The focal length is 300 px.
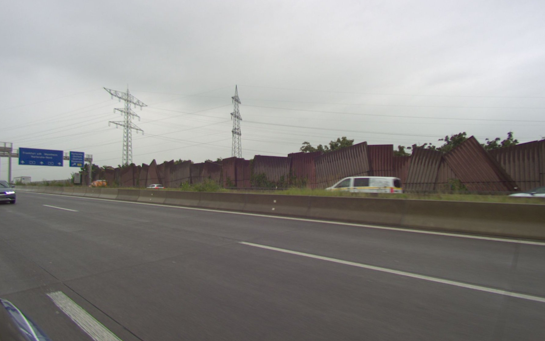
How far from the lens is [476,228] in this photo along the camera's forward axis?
317 inches

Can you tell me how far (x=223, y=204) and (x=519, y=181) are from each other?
23832 mm

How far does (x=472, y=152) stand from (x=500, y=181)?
3.04 m

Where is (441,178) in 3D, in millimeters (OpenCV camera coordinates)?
(15379, 687, 27809)

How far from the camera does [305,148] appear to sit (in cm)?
4646

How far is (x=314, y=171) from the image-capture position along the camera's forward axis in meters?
36.7

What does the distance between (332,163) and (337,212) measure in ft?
81.0

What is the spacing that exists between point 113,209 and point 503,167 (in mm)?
28695

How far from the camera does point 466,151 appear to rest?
26.5m

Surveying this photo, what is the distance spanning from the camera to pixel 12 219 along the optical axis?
1218 centimetres

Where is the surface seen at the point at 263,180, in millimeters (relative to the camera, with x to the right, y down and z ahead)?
(-1202, 1338, 41647)

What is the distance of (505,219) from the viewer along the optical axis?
7.77 metres

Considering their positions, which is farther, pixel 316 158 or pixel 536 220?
pixel 316 158

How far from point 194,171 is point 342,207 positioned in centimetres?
4540

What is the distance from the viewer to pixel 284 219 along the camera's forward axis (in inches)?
433

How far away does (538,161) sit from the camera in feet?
77.1

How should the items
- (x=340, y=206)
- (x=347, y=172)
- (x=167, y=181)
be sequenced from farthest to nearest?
(x=167, y=181) > (x=347, y=172) > (x=340, y=206)

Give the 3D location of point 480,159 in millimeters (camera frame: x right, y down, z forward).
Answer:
(17448, -876, 25731)

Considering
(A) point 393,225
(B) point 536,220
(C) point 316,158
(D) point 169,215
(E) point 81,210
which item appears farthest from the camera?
(C) point 316,158

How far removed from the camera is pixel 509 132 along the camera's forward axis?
1291 inches

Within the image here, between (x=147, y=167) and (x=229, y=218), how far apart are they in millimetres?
57627

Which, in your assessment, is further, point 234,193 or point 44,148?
point 44,148

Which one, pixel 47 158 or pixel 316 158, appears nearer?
pixel 316 158
